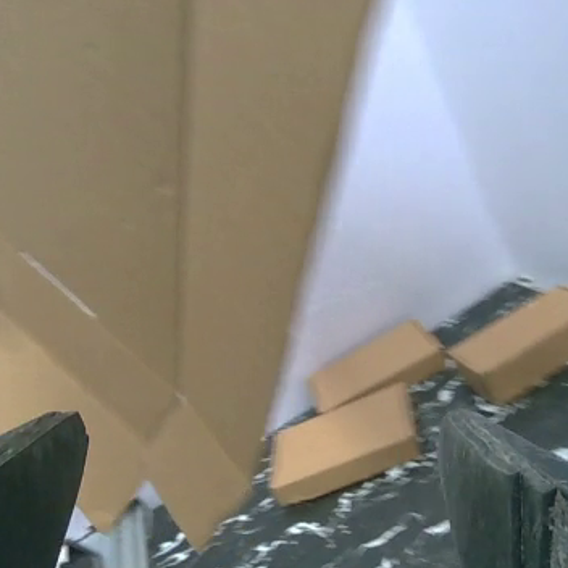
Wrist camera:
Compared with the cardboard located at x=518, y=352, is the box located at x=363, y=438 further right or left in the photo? left
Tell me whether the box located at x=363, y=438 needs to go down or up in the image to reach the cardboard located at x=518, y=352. up
